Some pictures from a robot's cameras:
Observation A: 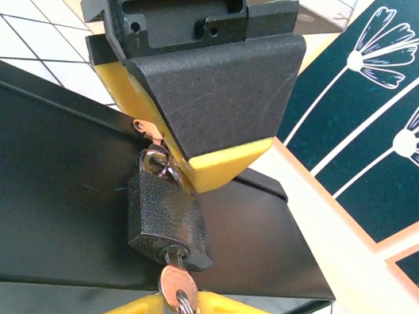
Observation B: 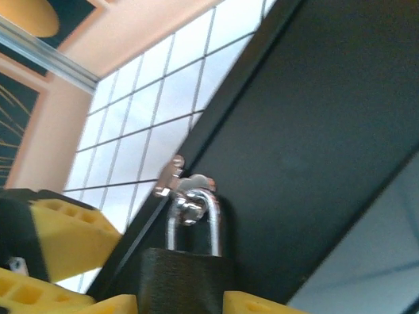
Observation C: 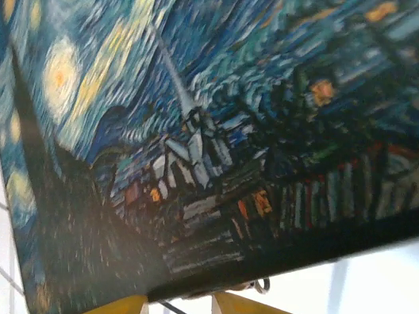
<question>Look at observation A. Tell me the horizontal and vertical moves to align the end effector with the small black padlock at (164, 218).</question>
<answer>Left 0.005 m; up 0.017 m.</answer>
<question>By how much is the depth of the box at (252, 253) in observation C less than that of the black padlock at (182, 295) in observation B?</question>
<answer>0.025 m.</answer>
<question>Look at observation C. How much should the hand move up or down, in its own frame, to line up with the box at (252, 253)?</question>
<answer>Up 0.028 m.</answer>
